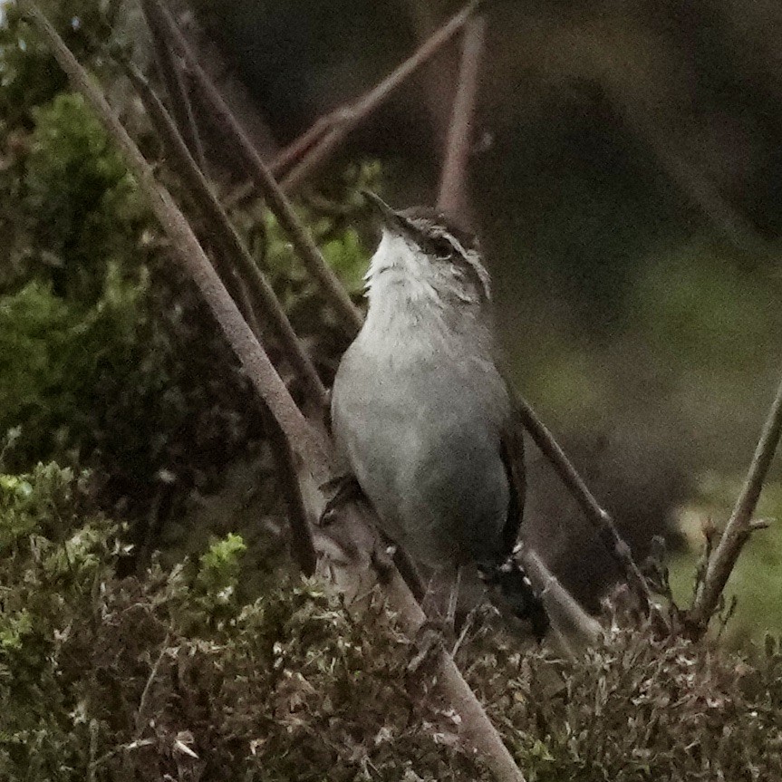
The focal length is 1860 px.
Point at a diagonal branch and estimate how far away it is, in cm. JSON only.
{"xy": [269, 386], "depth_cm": 43.1}
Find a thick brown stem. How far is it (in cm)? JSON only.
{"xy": [228, 236], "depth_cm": 46.3}
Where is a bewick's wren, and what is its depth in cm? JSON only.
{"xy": [433, 403], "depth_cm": 45.6}
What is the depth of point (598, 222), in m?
0.487
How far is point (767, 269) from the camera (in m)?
0.484
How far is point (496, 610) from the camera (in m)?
0.475
